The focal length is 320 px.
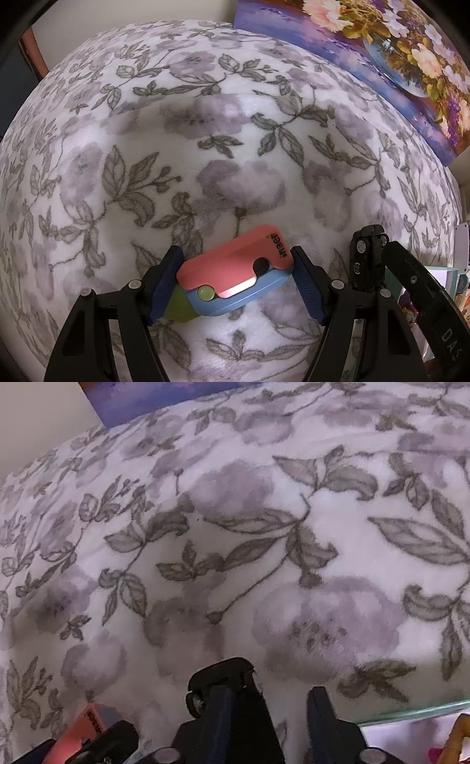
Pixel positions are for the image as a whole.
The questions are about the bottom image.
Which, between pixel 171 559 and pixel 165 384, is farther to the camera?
pixel 165 384

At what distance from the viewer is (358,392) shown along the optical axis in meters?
0.241

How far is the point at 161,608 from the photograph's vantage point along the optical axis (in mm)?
204

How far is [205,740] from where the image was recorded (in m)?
0.082

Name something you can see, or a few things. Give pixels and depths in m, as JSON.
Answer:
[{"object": "brown toy", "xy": [454, 749], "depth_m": 0.089}]

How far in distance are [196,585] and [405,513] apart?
0.136 meters

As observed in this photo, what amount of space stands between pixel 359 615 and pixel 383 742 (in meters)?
0.065

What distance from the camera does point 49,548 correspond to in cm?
30.1

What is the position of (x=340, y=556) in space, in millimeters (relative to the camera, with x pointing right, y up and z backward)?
(59, 10, -174)

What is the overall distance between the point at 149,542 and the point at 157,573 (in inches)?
1.22

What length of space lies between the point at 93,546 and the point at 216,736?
0.753 feet

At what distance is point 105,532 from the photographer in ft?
0.882

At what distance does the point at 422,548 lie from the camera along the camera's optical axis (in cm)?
15.7

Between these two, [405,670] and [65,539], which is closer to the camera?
[405,670]

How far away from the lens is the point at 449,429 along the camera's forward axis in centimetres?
18.8

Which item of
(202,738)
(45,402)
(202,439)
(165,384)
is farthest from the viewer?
(45,402)

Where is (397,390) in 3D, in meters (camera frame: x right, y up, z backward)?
(0.138, 0.169, -0.229)

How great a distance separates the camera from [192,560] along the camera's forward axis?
0.213m
